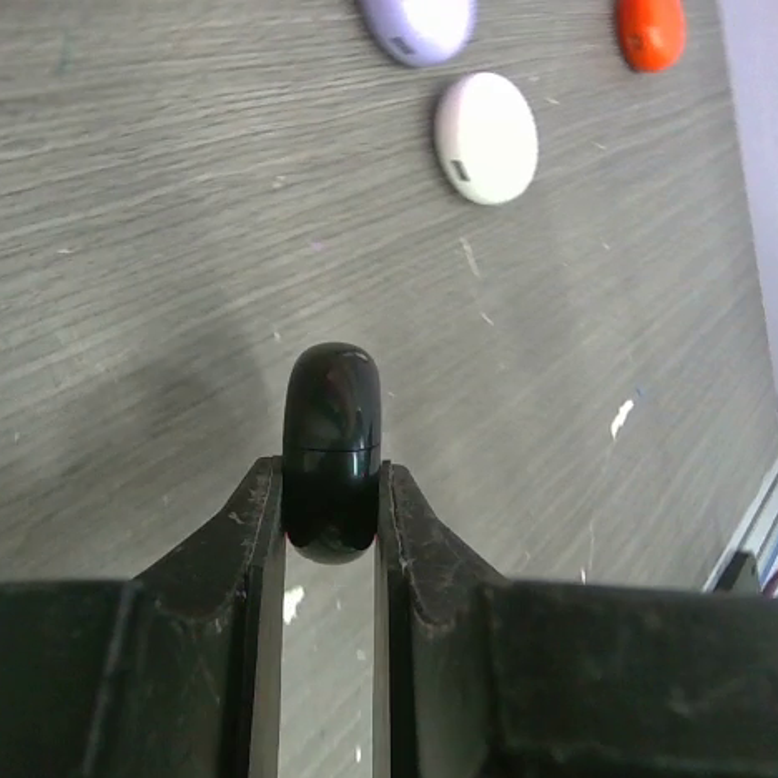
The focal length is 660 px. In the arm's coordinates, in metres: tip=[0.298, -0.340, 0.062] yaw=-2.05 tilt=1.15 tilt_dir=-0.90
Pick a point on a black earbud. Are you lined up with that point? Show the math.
Black earbud: at (331, 424)
Where the gripper would land if it went straight down: (214, 473)
Offset right in the image ≈ -0.015 m (measured parallel to the ground, though from here the point appears right of the landing spot)
Offset up in the image ≈ 0.010 m
Image right, in the arm's axes = (cos(yaw), sin(yaw)) = (cos(-2.05), sin(-2.05)) = (-0.461, -0.887)
Image up, in the arm's axes = (-sin(yaw), cos(yaw)) = (0.887, -0.461)
Move = offset right × image right + offset up × image up = -0.015 × (-0.461, -0.887) + 0.010 × (0.887, -0.461) = (0.016, 0.009) m
New position = tip + move = (0.298, -0.340) + (0.016, 0.009) = (0.314, -0.331) m
Length of the move = √(0.016² + 0.009²) = 0.018 m
Lined up (within 0.02 m)? 0.018 < 0.02, so yes
